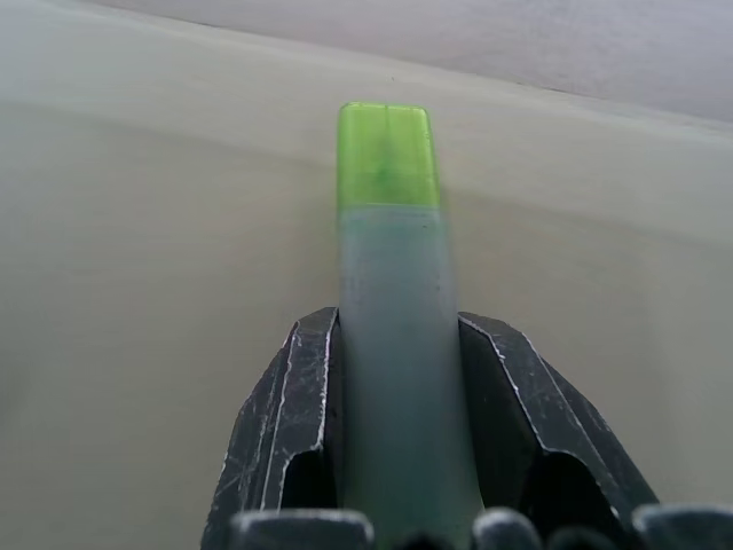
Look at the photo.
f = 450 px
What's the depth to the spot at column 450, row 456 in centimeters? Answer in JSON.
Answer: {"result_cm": 8.0}
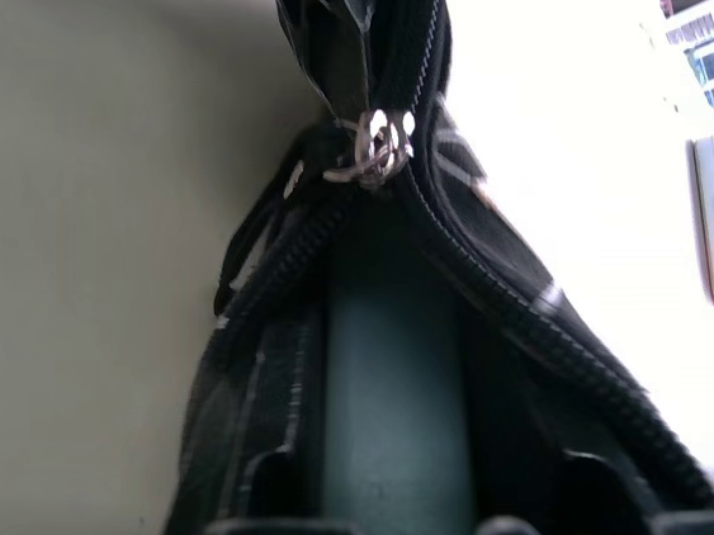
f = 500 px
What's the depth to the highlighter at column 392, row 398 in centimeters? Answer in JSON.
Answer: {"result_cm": 6.6}
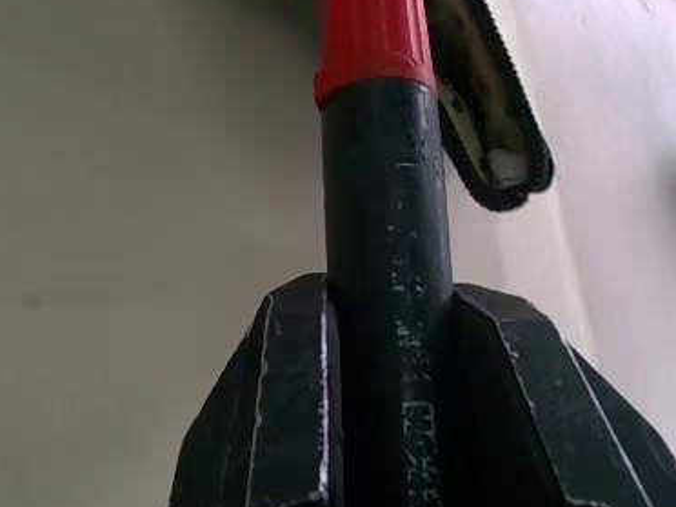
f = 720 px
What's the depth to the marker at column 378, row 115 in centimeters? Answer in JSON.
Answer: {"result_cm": 9.6}
